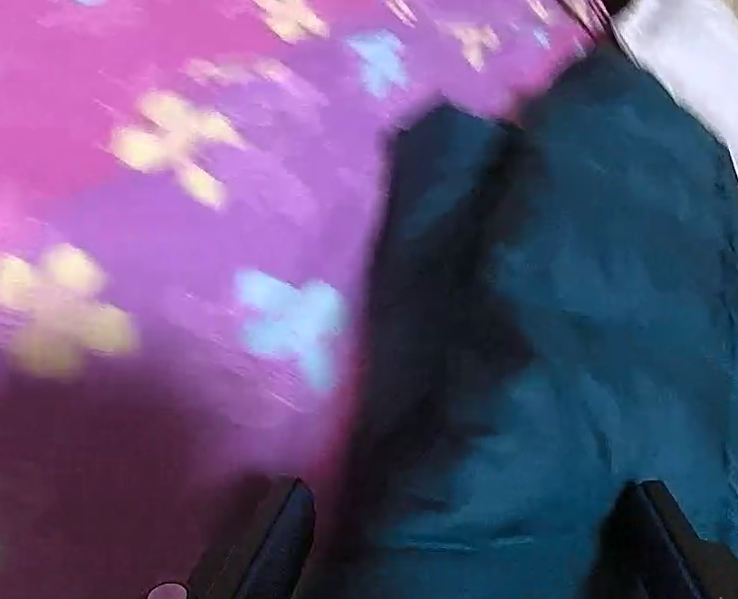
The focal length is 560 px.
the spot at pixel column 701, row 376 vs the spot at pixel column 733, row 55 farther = the spot at pixel column 733, row 55
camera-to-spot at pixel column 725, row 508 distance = 11.7 cm
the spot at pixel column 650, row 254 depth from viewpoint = 15.6 cm
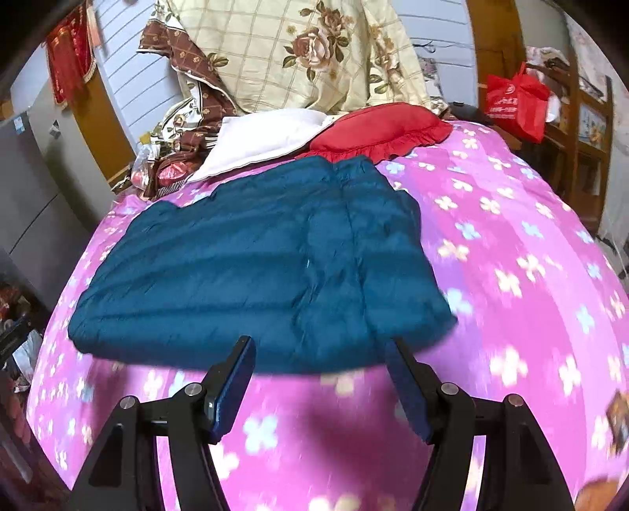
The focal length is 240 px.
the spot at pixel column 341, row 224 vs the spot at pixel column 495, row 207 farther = the spot at pixel column 495, row 207
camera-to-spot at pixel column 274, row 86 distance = 69.8 cm
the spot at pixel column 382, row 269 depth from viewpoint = 19.1 cm
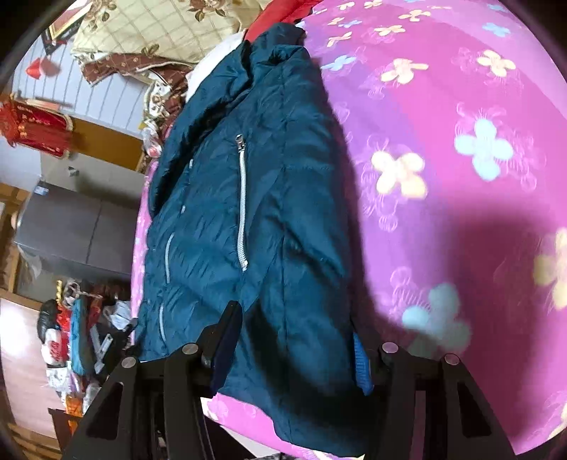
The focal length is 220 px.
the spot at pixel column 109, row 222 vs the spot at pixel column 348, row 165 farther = the spot at pixel column 109, row 222
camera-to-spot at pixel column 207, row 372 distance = 6.9 cm
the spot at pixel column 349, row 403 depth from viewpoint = 8.0 cm
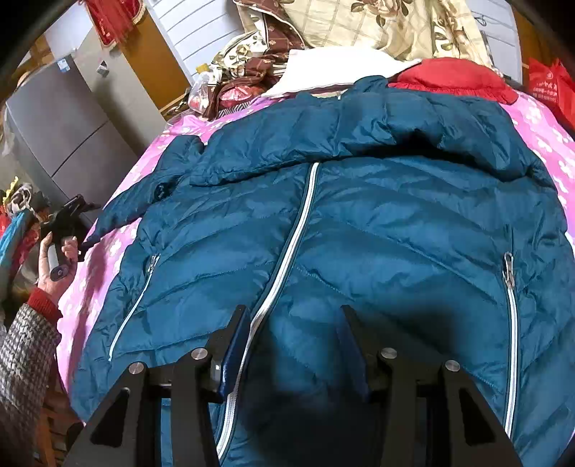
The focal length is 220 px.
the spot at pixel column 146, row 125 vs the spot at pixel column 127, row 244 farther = the spot at pixel column 146, row 125
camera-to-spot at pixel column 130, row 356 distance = 15.2 cm
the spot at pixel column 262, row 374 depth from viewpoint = 11.3 cm
